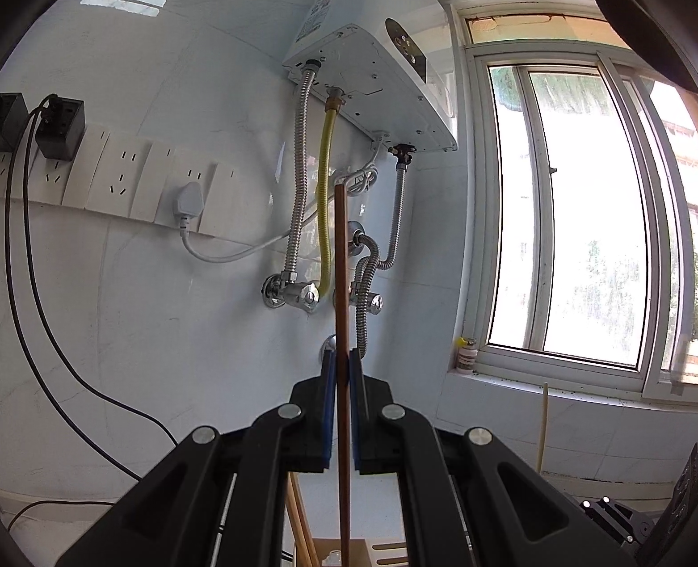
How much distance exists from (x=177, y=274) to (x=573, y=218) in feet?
2.72

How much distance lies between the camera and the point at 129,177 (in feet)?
0.66

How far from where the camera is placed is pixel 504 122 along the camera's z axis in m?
0.62

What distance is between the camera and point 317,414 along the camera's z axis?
7.7 cm

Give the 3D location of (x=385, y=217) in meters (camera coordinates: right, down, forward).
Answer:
(0.078, -0.141, 0.572)

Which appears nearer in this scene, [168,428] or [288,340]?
[168,428]

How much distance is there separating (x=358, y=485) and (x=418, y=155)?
79.1 centimetres

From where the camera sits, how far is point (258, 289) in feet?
1.18

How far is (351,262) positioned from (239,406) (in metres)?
0.31

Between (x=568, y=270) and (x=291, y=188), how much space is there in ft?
2.15

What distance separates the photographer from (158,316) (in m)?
0.26

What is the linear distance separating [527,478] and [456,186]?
0.66 meters

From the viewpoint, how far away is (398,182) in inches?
19.77

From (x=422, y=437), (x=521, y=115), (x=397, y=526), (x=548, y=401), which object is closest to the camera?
(x=422, y=437)

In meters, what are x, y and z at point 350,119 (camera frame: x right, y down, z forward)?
(0.004, -0.300, 0.437)

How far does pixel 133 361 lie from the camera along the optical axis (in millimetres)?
230

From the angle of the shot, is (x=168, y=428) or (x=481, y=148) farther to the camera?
(x=481, y=148)

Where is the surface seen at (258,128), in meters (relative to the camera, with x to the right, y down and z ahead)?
(-0.123, -0.215, 0.321)

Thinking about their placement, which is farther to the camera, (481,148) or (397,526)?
(481,148)

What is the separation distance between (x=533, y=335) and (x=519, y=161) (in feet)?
1.51

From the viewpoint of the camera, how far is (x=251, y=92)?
29.9 cm

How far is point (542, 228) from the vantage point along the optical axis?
0.56m

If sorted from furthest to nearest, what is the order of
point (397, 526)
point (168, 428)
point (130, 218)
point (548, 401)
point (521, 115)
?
point (521, 115) → point (548, 401) → point (397, 526) → point (168, 428) → point (130, 218)
